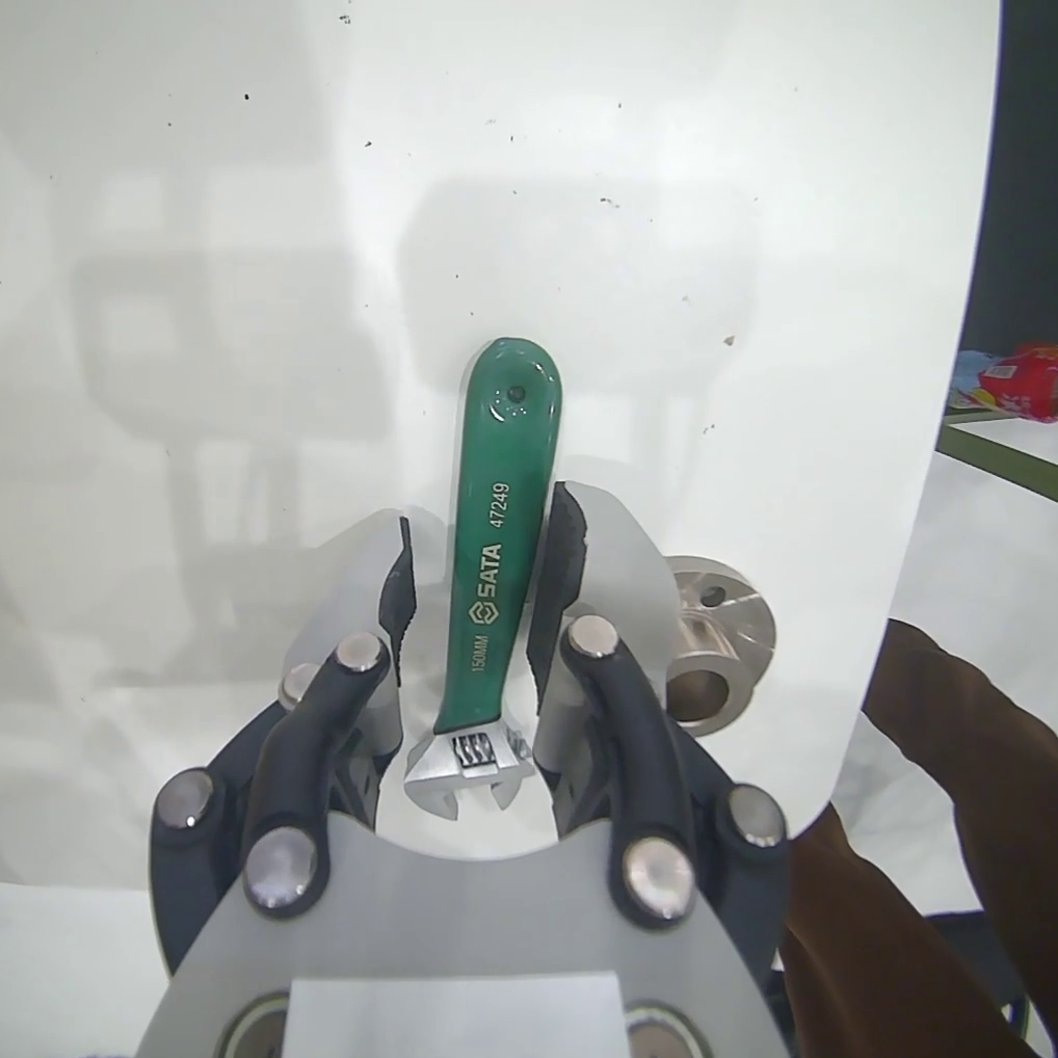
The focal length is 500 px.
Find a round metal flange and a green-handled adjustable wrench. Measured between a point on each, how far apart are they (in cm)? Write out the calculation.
Round metal flange: at (728, 627), depth ≈ 12.5 cm
Green-handled adjustable wrench: at (514, 394), depth ≈ 10.6 cm
Offset across the image ≈ 7.7 cm
Depth offset = 12.5 - 10.6 = 1.9 cm
Straight-line distance = √(offset across the image² + depth offset²) = √(7.7² + 1.9²) = 7.9 cm
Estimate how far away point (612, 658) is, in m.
0.08
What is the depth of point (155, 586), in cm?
14.0
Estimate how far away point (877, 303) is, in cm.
9.9
